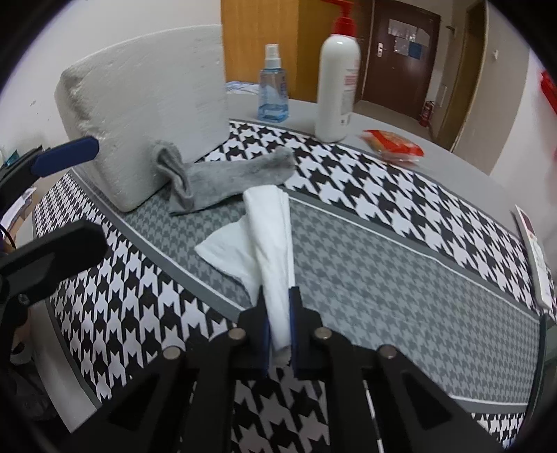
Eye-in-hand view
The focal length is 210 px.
Can you tell me whether the spot at pixel column 314, row 367 or the spot at pixel column 285, row 384 is closer to the camera? Tell me briefly.

The spot at pixel column 314, row 367.

how far between the spot at pixel column 306, row 218 and the spot at pixel column 285, row 384
Tell me briefly.

Just about 124 millimeters.

Given 500 millimeters, is the spot at pixel column 326, row 108 nearer the camera than that?

yes

am i right that the spot at pixel column 266, row 232 is further from camera than the spot at pixel column 306, row 218

no

Check: the spot at pixel column 241, row 368 nearer than 99 millimeters to camera?

yes

Need depth of the spot at pixel column 245, row 413 from the camera. Tell me briefly.

Roughly 87 millimeters from the viewpoint.

how far apart the spot at pixel column 245, row 413 and the spot at pixel column 314, row 367
Answer in a sentence.

That's roughly 63 millimeters.

